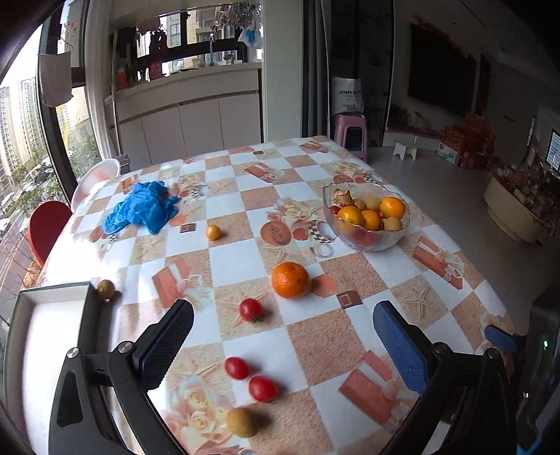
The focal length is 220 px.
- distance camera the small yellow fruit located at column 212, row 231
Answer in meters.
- The camera is 0.281 m from the small yellow fruit located at column 212, row 231.
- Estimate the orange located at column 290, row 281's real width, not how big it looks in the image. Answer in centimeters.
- 3.9 cm, roughly.
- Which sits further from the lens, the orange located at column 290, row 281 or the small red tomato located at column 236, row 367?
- The orange lies farther out.
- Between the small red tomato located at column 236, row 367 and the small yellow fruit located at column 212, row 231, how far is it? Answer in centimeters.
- That's roughly 18.2 cm.
